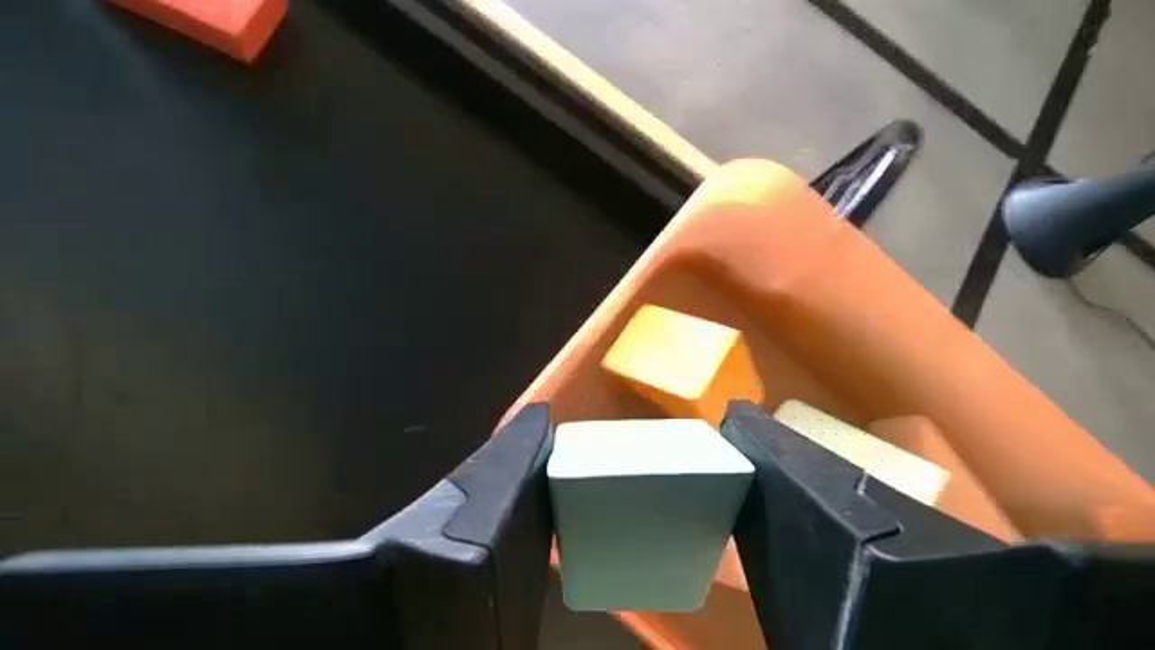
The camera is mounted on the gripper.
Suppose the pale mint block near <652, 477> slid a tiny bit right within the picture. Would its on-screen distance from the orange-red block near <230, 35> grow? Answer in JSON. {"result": "yes"}
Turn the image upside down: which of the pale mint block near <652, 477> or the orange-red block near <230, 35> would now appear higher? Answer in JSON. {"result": "the pale mint block"}
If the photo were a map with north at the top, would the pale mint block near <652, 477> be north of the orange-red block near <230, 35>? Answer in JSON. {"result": "no"}
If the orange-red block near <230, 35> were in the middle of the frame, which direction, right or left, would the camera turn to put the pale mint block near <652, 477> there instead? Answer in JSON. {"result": "right"}
